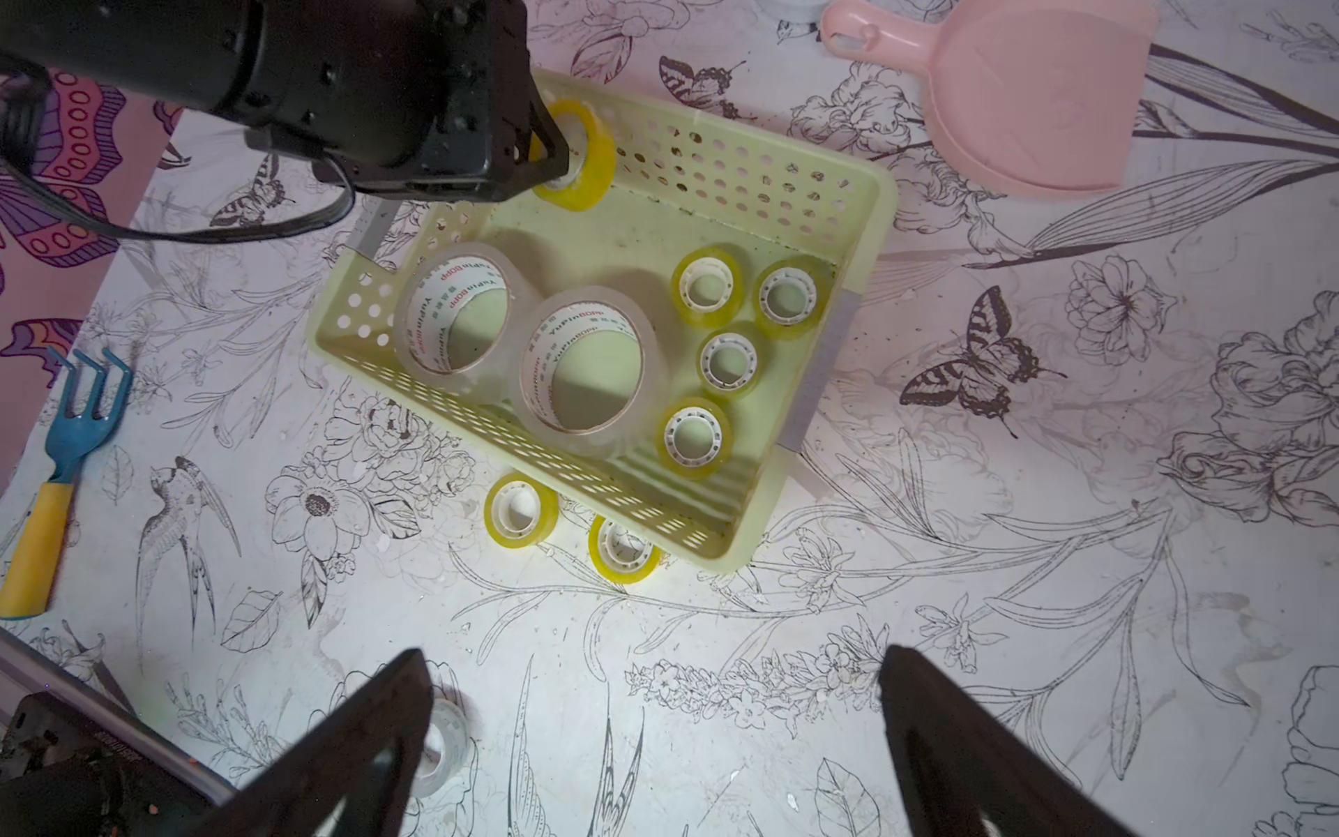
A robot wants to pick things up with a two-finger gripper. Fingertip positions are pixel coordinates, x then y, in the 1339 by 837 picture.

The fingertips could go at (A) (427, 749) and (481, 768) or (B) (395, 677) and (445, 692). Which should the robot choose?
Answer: A

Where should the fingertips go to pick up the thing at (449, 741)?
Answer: [[430, 741], [481, 752]]

